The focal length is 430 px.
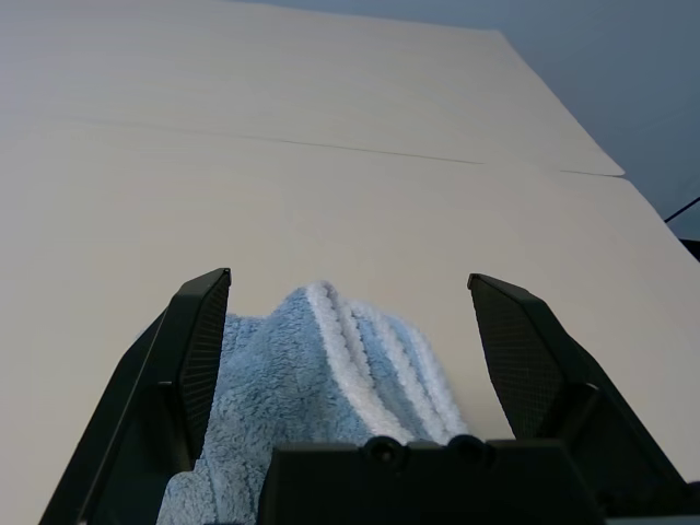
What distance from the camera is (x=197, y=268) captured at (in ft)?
0.89

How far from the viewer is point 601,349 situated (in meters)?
0.26
